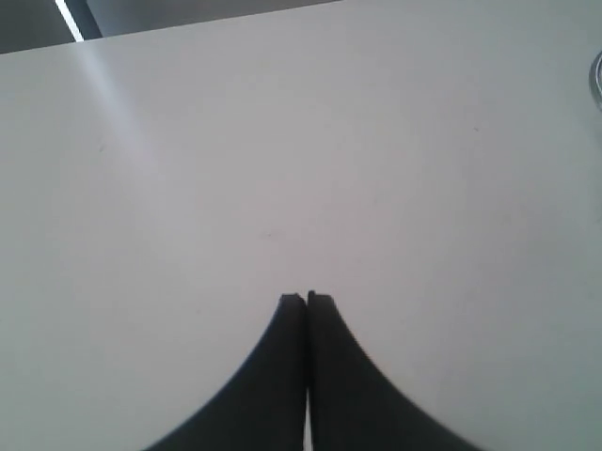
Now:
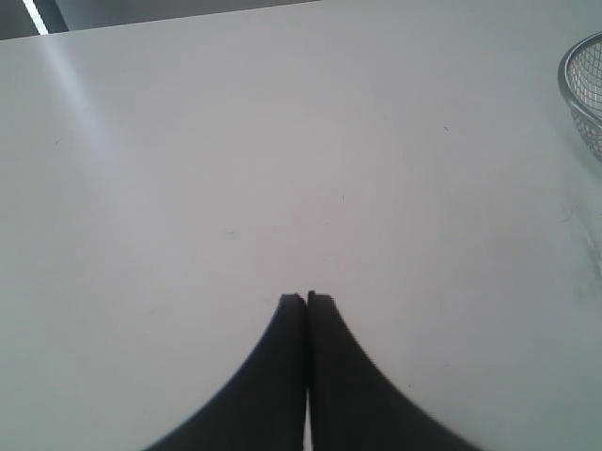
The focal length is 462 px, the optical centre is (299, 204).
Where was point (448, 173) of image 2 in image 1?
[476, 177]
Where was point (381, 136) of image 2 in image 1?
[408, 140]
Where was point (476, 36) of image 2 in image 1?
[504, 33]
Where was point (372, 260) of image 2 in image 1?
[401, 265]
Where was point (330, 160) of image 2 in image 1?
[358, 164]
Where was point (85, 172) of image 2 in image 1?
[123, 178]
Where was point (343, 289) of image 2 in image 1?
[374, 294]
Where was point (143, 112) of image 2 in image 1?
[176, 118]
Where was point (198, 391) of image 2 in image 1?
hidden
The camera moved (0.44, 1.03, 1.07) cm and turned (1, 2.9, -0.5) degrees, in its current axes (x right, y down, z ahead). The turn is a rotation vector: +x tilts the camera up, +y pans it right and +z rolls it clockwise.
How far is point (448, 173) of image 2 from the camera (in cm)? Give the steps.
In image 1: (476, 177)
Lens distortion: small
With the camera's turn undone = (476, 177) rotated by (-1, -2.9, 0.5) degrees = (450, 187)
Disparity in y = 187 − 173 = 14 px
Pixels from centre = 187 − 204 = -17 px
Depth = (focal length × move down − pixels from centre × move ahead) ÷ disparity = (462 × 1.03 − (-17) × 1.07) ÷ 14 = (475.86 − (-18.19)) ÷ 14 = 494.05 ÷ 14 = 35.3 cm
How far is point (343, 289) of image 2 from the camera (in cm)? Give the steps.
In image 1: (374, 294)
Lens distortion: small
With the camera's turn undone = (374, 294) rotated by (-1, -2.9, 0.5) degrees = (350, 302)
Disparity in y = 302 − 289 = 13 px
Pixels from centre = 302 − 204 = 98 px
Depth = (focal length × move down − pixels from centre × move ahead) ÷ disparity = (462 × 1.03 − 98 × 1.07) ÷ 13 = (475.86 − 104.86) ÷ 13 = 371 ÷ 13 = 28.5 cm
